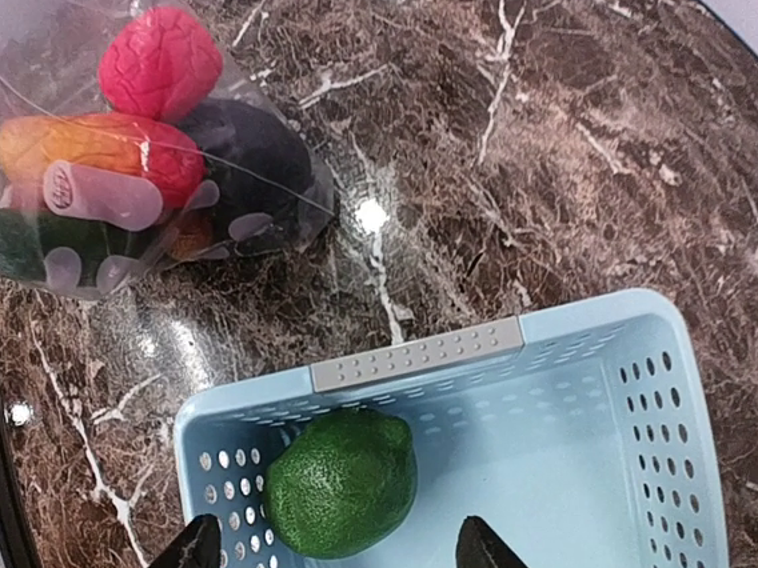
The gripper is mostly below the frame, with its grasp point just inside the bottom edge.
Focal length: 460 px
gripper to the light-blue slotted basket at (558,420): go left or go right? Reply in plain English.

The answer is right.

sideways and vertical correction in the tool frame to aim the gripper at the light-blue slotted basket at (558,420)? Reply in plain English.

Go 4.5 inches right and 2.2 inches down.

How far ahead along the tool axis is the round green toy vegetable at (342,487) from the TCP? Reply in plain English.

Roughly 2.5 inches.

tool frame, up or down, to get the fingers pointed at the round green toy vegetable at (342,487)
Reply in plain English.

You'd move down.

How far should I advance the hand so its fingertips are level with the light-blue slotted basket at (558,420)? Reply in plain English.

About 4.2 inches, forward only.

